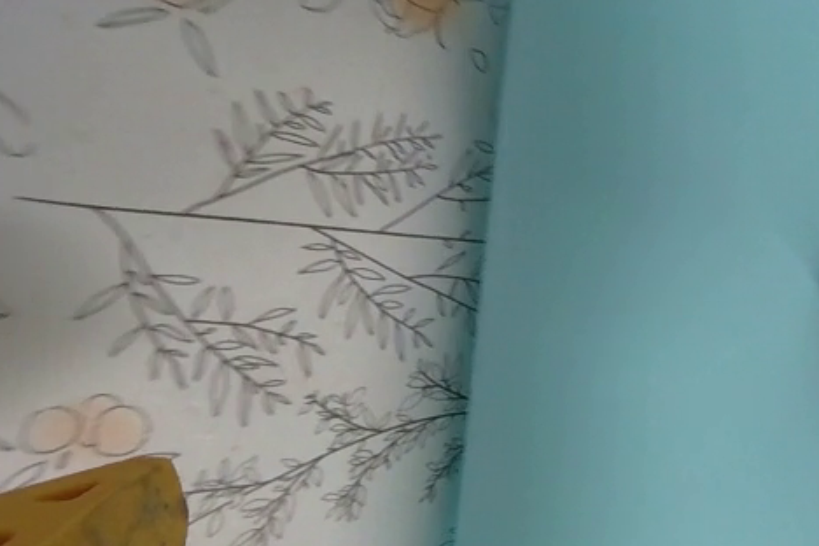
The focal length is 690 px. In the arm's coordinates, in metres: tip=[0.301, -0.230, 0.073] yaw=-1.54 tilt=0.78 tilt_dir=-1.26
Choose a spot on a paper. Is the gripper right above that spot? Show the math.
Paper: pixel (716, 249)
Spot straight below the gripper: (298, 352)
Gap right in the picture ≈ 0.066 m
Gap up in the picture ≈ 0.018 m
Picture right, in the arm's axes = (cos(yaw), sin(yaw)) = (cos(-1.54), sin(-1.54)) = (0.031, -1.000)
Picture up, in the arm's axes = (-sin(yaw), cos(yaw)) = (1.000, 0.031)
Move = gap right · picture right + gap up · picture up = 0.066 · (0.031, -1.000) + 0.018 · (1.000, 0.031) = (0.020, -0.065) m
New position = tip + move = (0.301, -0.230) + (0.020, -0.065) = (0.321, -0.295) m
Length of the move = √(0.020² + (-0.065)²) = 0.068 m
Lined up (within 0.02 m)? 0.068 ≥ 0.02, so no
